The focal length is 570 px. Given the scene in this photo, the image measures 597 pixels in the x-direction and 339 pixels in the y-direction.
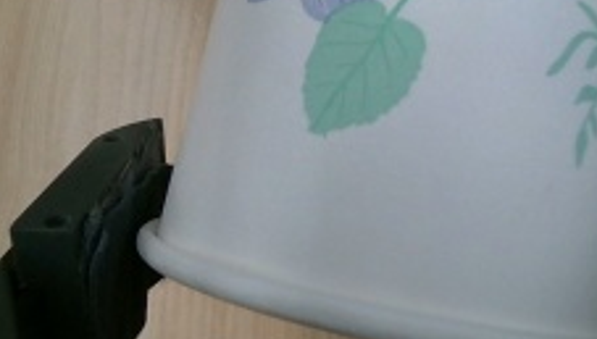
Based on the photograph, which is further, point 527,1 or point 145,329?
point 145,329

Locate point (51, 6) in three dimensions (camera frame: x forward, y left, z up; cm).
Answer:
(25.9, 11.3, 7.5)

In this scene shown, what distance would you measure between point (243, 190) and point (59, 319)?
28mm

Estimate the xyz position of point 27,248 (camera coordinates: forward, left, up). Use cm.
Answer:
(6.8, 3.2, -0.9)

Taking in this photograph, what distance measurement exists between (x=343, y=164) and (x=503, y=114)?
0.02 m

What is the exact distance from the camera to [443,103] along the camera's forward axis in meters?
0.06

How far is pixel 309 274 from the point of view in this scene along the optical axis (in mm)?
62

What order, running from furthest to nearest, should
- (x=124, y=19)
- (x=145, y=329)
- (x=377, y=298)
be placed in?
1. (x=124, y=19)
2. (x=145, y=329)
3. (x=377, y=298)

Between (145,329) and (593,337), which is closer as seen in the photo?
(593,337)

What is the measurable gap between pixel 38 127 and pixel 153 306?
0.303ft

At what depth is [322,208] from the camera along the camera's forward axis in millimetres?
63

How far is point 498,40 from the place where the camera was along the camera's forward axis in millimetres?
61

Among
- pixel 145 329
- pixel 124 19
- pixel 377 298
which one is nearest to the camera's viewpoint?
pixel 377 298

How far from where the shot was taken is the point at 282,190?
6.5 cm

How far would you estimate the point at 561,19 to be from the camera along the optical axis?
0.203 feet

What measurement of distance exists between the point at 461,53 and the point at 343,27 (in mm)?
13

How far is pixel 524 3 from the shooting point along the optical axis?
61 millimetres

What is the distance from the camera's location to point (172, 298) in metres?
0.24

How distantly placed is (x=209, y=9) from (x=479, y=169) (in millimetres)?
226

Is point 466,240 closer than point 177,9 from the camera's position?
Yes

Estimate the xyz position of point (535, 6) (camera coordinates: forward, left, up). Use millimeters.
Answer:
(61, -26, 18)

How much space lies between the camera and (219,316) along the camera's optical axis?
237 mm
